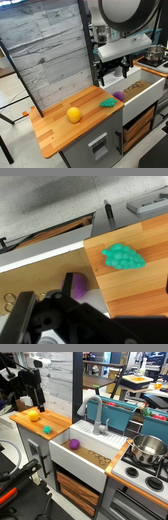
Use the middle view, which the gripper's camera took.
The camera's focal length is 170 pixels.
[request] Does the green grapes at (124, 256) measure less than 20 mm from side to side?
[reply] No.
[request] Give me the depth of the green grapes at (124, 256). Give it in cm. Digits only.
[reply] 27.7
